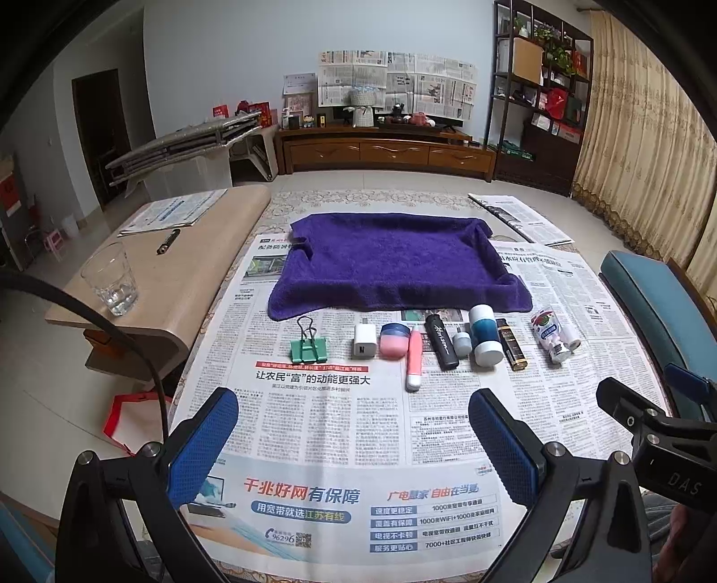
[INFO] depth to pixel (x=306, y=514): 20.0 cm
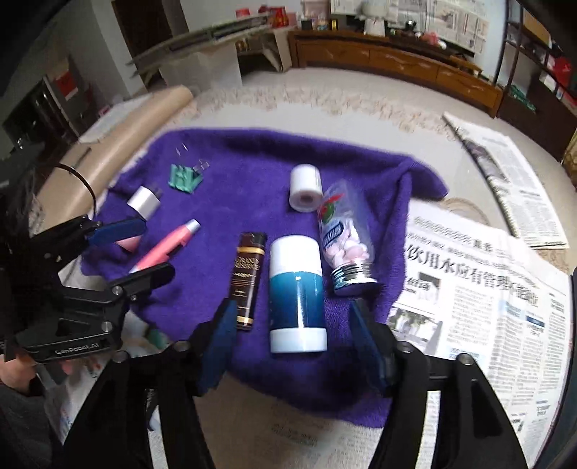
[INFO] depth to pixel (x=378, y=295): 13.2 cm
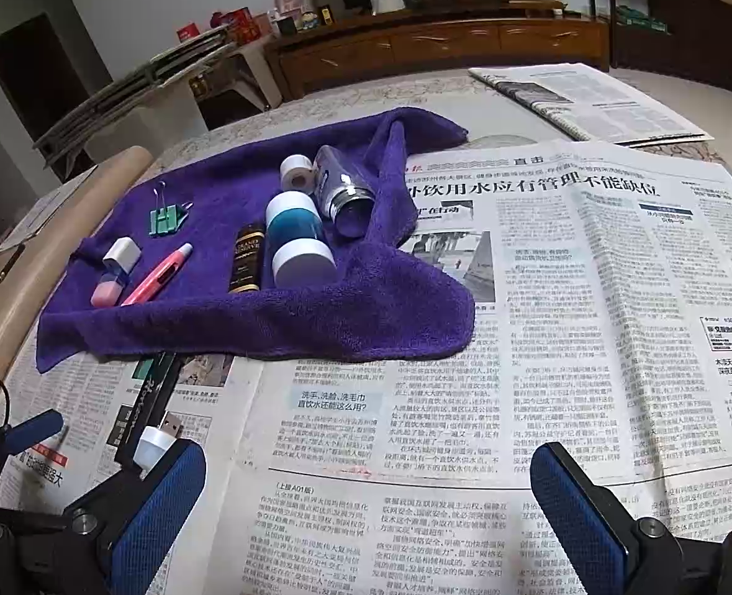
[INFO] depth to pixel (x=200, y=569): 13.5 cm
